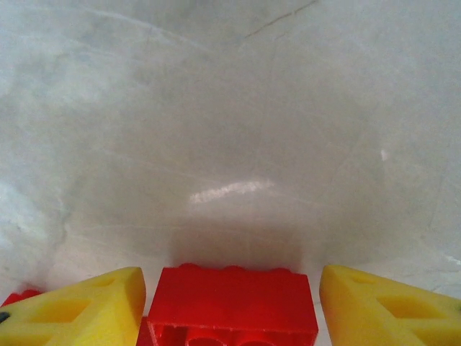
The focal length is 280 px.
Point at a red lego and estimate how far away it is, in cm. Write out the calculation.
Location: (231, 305)
Endpoints: (152, 305), (312, 305)
Span in the image = 312 - 152 = 160 px
Actual span ≈ 4.5 cm
Distance = focal length * actual span / span in the image = 280 * 4.5 / 160 = 7.9 cm
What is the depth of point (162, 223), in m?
0.091
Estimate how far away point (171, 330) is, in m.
0.086
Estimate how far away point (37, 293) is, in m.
0.113
